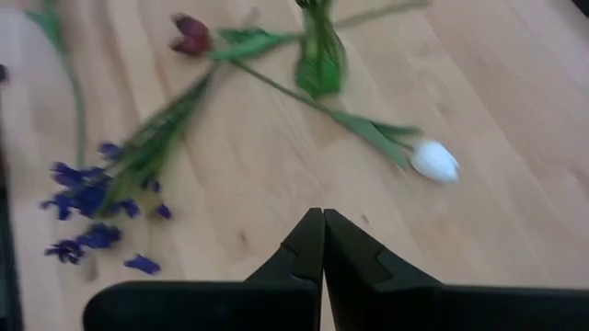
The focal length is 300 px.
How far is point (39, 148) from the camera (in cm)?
37.9
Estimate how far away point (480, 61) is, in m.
0.342
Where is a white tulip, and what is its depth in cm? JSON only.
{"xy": [433, 158], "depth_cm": 29.2}
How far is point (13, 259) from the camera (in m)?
0.342
